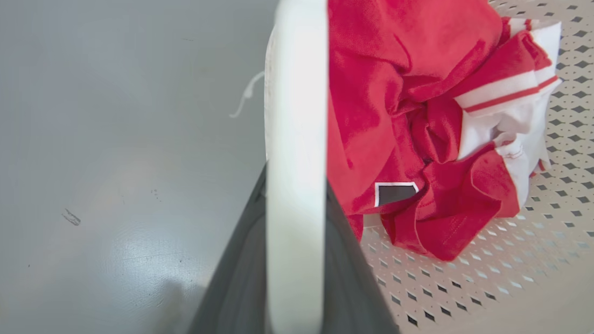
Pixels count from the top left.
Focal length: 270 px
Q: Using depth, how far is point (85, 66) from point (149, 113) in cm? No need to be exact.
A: 5
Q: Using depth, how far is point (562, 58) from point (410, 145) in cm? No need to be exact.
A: 14
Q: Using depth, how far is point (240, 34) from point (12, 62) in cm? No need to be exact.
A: 15
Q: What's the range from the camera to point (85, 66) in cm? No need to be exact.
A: 17
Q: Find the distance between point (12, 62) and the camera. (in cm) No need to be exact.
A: 15
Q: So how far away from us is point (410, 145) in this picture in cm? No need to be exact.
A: 19
